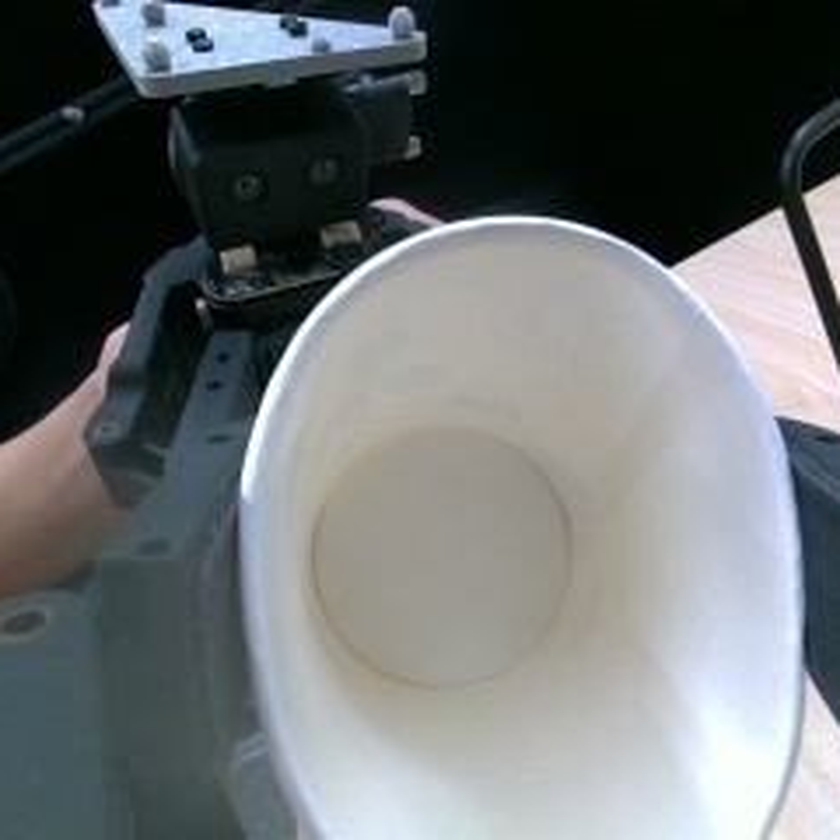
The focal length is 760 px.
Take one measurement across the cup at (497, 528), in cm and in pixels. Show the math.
Physical span ~ 6.1 cm
Edge pixels: (242, 532), (791, 524)
Apparent span = sqrt((791 - 242)**2 + (532 - 524)**2) = 549 px
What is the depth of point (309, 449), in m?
0.10
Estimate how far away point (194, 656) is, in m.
0.07
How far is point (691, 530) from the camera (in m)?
0.10
